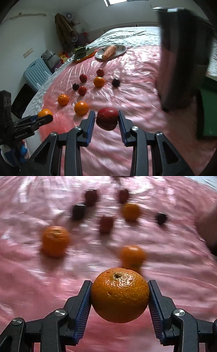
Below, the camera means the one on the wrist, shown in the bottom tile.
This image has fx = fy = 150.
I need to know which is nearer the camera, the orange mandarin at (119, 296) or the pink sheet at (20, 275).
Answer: the orange mandarin
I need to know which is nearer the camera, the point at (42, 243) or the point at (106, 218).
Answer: the point at (42, 243)
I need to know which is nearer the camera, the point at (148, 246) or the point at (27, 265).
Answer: the point at (27, 265)
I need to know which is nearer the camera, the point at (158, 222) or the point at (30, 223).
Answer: the point at (30, 223)
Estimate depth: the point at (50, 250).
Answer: 19.4 centimeters
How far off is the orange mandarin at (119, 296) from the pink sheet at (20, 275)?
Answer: 14.1 centimeters
